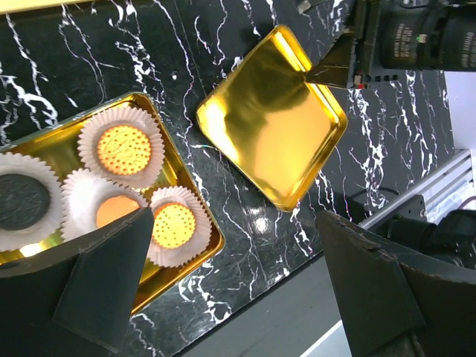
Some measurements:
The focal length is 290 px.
Sweeping right in the camera image, does the gripper travel toward or away from the orange cookie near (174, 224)?
away from

From the camera's view, which way would the orange cookie have to be slid to move it toward the gripper, right or left?
right

